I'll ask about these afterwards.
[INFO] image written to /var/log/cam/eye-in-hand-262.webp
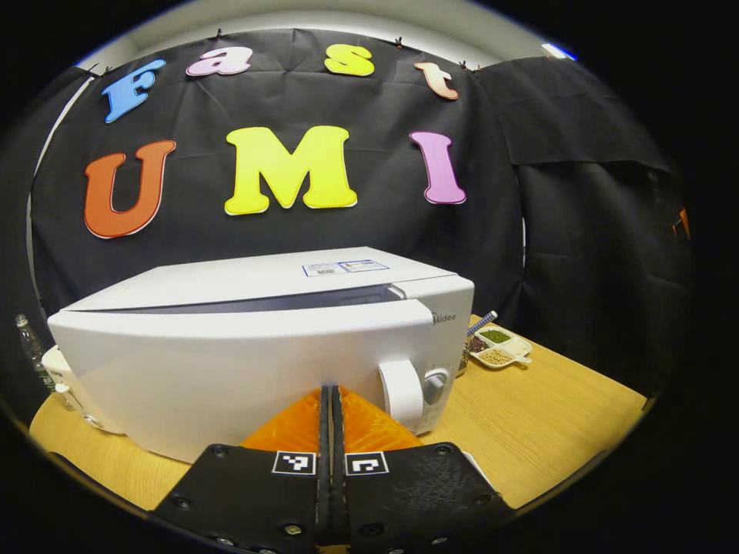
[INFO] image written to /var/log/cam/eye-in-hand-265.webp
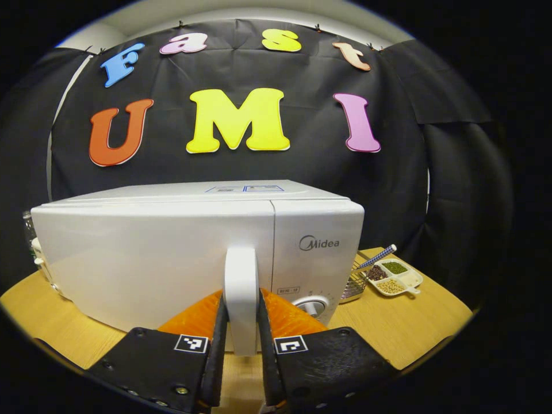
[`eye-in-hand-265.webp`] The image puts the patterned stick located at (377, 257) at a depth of 0.26 m.
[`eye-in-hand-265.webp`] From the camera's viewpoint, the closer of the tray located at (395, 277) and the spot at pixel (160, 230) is the spot at pixel (160, 230).
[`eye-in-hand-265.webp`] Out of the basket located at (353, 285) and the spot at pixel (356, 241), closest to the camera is the spot at pixel (356, 241).
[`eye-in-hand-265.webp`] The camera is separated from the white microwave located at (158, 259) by 0.11 m.
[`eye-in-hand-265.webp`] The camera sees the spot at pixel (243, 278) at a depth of 0.10 m.
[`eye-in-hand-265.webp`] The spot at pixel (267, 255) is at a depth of 0.12 m.
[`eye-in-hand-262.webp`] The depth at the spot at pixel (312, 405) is 0.11 m.
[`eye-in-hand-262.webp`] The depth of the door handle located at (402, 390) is 0.13 m.
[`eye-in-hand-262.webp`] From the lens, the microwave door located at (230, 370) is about 0.12 m away.
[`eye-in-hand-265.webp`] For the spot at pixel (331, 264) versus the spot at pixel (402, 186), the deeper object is the spot at pixel (402, 186).
